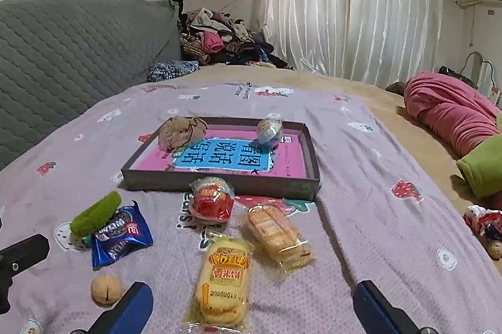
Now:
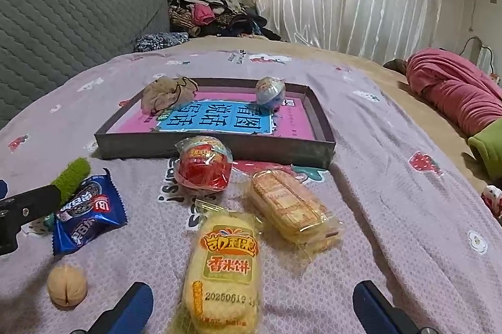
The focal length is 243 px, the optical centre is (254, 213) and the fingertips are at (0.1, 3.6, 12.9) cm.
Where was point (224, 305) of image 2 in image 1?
[222, 299]
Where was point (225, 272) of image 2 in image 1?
[224, 278]
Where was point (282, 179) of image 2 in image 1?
[271, 213]
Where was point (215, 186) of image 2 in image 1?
[221, 218]
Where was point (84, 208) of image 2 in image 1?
[119, 232]
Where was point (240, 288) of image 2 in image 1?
[234, 289]
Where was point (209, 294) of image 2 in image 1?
[213, 292]
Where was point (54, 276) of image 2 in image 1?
[98, 281]
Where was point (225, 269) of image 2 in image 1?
[224, 276]
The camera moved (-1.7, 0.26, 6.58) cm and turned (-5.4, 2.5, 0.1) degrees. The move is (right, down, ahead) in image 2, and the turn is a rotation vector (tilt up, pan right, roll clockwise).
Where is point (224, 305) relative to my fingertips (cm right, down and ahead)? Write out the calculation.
In image 1: (222, 299)
Lens distortion: small
Without the rotation = (222, 299) rotated by (5.4, -2.5, -0.1) degrees = (212, 275)
Disparity in y = 275 − 305 = -30 px
Pixels from centre = 275 − 213 = 62 px
Depth = (focal length × move down − pixels from centre × move ahead) / disparity = (243 × 0.26 − 62 × 6.58) / (-30) = (63.18 − 407.96) / (-30) = -344.78 / (-30) = 11.5 cm
Right of the camera ≈ -1.5 cm
Down from the camera ≈ 4.6 cm
Offset = (right, down, depth) − fingertips = (-1.5, 4.6, 11.5) − (0.1, 3.6, 12.9) = (-1.6, 1.0, -1.4) cm
If I closed now, would that point be between the fingertips? yes
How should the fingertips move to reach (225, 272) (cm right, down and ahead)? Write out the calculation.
In image 1: (224, 278)
Lens distortion: too large to triangulate
Depth by eye ≈ 12.9 cm
Right of the camera = (x − centre x) × depth / focal length = (225 − 254) × 12.9 / 243 = -1.5 cm
Down from the camera = (y − centre y) × depth / focal length = (272 − 213) × 12.9 / 243 = 3.1 cm
Offset = (right, down, depth) − fingertips = (-1.5, 3.1, 12.9) − (0.1, 3.6, 12.9) = (-1.6, -0.5, 0.0) cm
If I closed now, would that point be between the fingertips? yes
